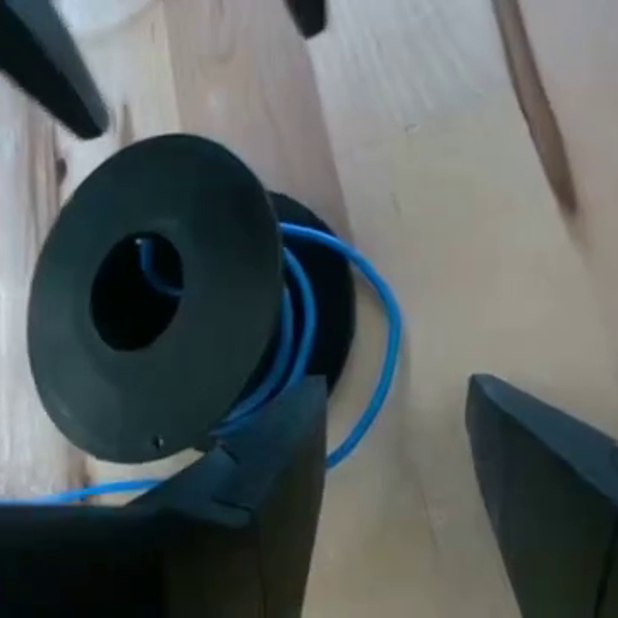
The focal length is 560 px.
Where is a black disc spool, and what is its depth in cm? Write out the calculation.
Location: (150, 357)
Edges: (63, 431), (252, 174)
Apparent size = sqrt((252 - 63)^2 + (431 - 174)^2) = 319 px
True size: about 6.4 cm
Distance from the camera = focal length * true size / apparent size = 560 * 6.4 / 319 = 11.2 cm
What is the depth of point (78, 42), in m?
0.190
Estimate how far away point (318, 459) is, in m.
0.092
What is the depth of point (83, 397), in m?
0.111
